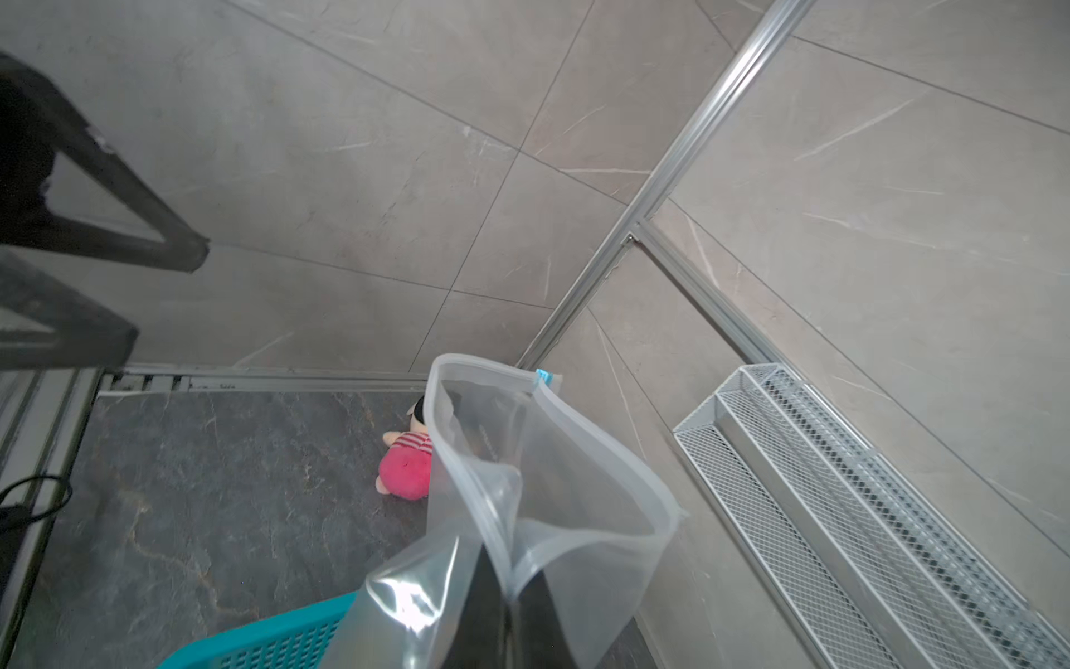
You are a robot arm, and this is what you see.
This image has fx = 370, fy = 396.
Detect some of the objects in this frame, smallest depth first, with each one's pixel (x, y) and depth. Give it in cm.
1. white metal mesh shelf: [943, 603], 34.9 cm
2. pink plush toy: [404, 471], 53.4 cm

